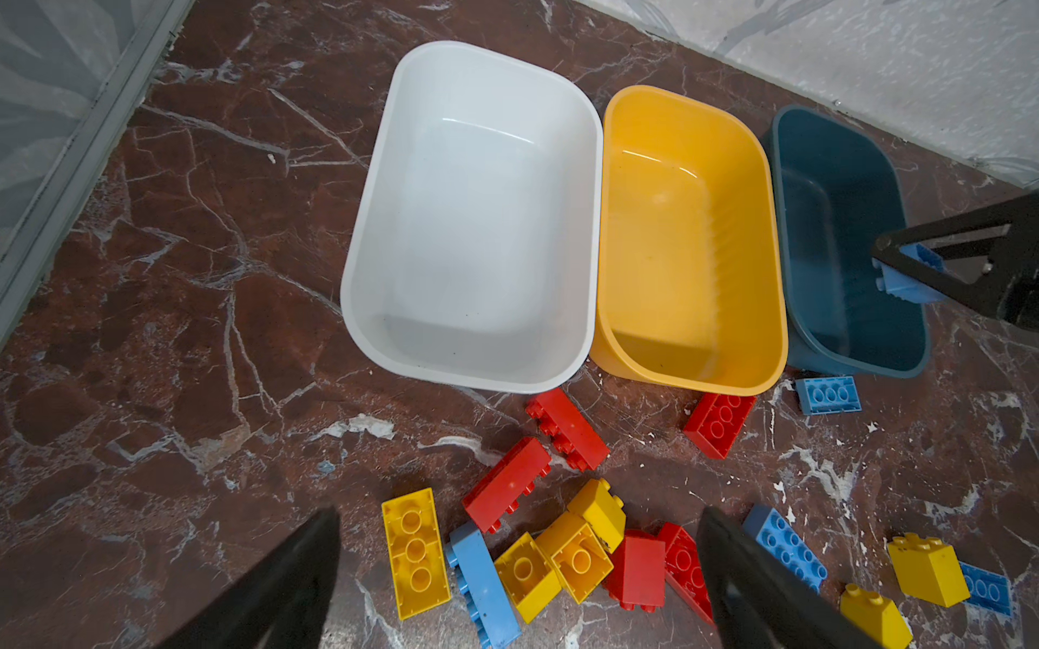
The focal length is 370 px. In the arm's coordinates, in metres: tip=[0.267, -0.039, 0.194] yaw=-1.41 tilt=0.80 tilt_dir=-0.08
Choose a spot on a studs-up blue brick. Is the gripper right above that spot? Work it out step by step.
Studs-up blue brick: at (467, 553)
Going straight down, the gripper lands at: (452, 478)
Error right in the image ≈ 0.009 m
Error up in the image ≈ -0.039 m
Image right, in the arm's axes = (cos(yaw), sin(yaw)) = (cos(-1.41), sin(-1.41)) = (0.160, -0.987)
Image up, in the arm's axes = (-sin(yaw), cos(yaw)) = (0.987, 0.160)
Move = error right × image right + error up × image up = 0.009 × (0.160, -0.987) + (-0.039) × (0.987, 0.160) = (-0.037, -0.015) m
Goal = tip + move = (0.267, -0.039) + (-0.037, -0.015) = (0.230, -0.054) m
Distance to move = √((-0.037)² + (-0.015)²) = 0.040 m
Lined up (within 0.02 m)? 0.040 ≥ 0.02, so no
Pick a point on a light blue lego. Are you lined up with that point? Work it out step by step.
Light blue lego: at (896, 285)
Going straight down, the gripper lands at: (452, 478)
Error right in the image ≈ 0.307 m
Error up in the image ≈ 0.125 m
Image right, in the arm's axes = (cos(yaw), sin(yaw)) = (cos(-1.41), sin(-1.41)) = (0.160, -0.987)
Image up, in the arm's axes = (-sin(yaw), cos(yaw)) = (0.987, 0.160)
Move = error right × image right + error up × image up = 0.307 × (0.160, -0.987) + 0.125 × (0.987, 0.160) = (0.172, -0.283) m
Goal = tip + move = (0.267, -0.039) + (0.172, -0.283) = (0.439, -0.322) m
Distance to move = √(0.172² + (-0.283)²) = 0.331 m
Lined up (within 0.02 m)? 0.331 ≥ 0.02, so no
